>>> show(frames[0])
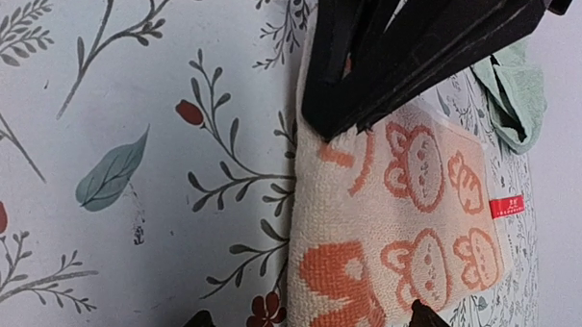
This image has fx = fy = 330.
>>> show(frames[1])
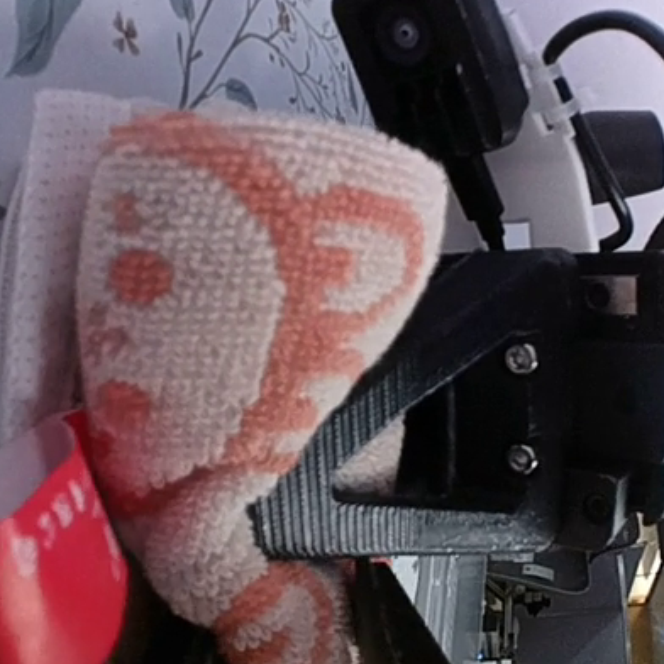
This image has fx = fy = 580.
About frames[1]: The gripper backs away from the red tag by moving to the right.
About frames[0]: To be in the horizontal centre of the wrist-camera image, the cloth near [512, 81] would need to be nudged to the left.
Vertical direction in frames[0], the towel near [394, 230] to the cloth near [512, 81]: up.
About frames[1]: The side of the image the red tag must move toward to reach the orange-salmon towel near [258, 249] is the right.
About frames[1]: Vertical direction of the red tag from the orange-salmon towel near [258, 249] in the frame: down
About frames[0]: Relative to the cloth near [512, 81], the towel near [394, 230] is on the left in the image.
